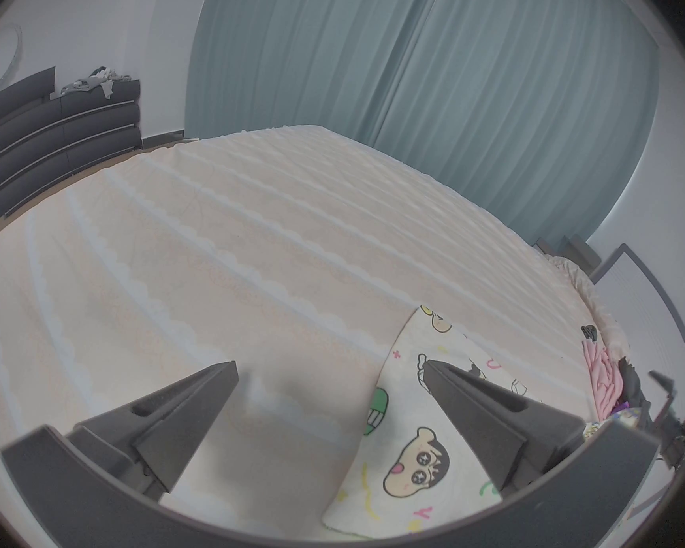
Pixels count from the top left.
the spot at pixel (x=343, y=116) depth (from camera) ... 99.7 cm
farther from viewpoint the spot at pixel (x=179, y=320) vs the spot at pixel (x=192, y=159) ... the spot at pixel (x=192, y=159)
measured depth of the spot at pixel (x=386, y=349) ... 17.2 cm
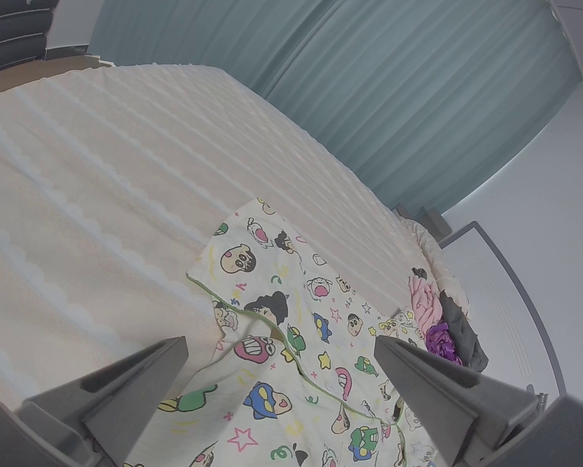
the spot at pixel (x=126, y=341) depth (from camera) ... 12.9 cm
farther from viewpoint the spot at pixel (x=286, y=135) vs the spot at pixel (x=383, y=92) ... the spot at pixel (x=383, y=92)
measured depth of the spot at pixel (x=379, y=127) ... 124.7 cm
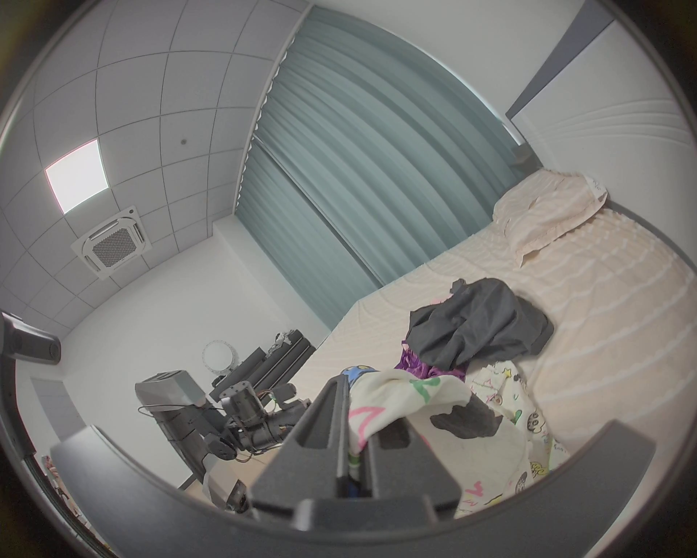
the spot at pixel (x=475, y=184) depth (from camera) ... 115.5 cm
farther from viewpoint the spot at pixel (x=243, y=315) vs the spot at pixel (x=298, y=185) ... the spot at pixel (x=243, y=315)
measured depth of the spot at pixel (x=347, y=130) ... 139.2 cm
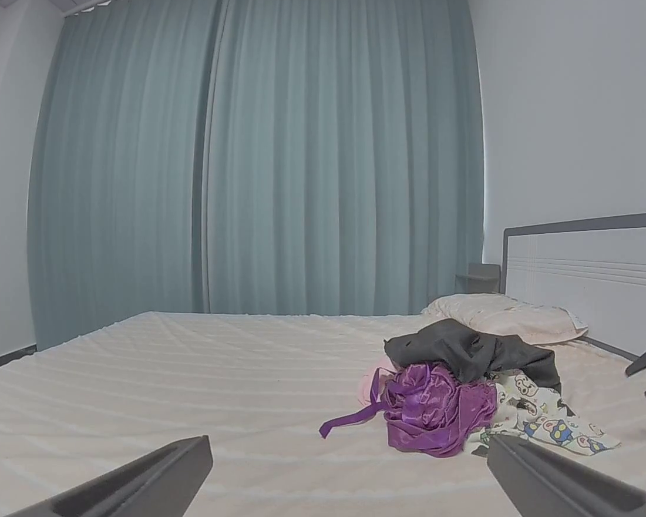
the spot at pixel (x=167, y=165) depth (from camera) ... 181.4 cm
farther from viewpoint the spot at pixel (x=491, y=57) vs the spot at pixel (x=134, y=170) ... the spot at pixel (x=134, y=170)
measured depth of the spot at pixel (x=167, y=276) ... 180.8 cm
